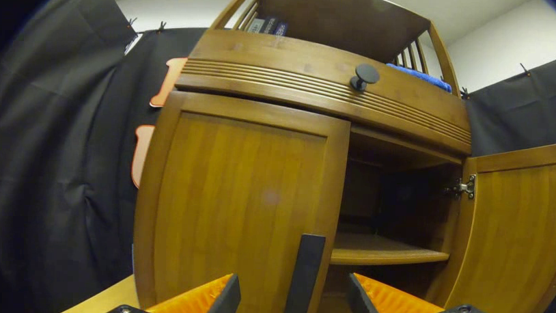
From the camera, how far is the point at (412, 109)? Round it. Answer: roughly 12 inches
From the camera, how far is the shoe cabinet near (324, 91)? Round it. Answer: roughly 12 inches
From the camera, how far is the point at (343, 162)? Round it. Answer: roughly 12 inches
From the camera, how far is the point at (238, 123)? Round it. Answer: roughly 11 inches
From the camera, how far is the point at (378, 58)? Round it. Answer: roughly 31 inches
From the camera, how far is the point at (201, 273)? Round it. Answer: roughly 10 inches
If I'm looking through this camera, how far away is the point at (408, 310)? Round it. Answer: roughly 3 inches
The point at (332, 79) is how far from the camera? Round it. Answer: roughly 13 inches
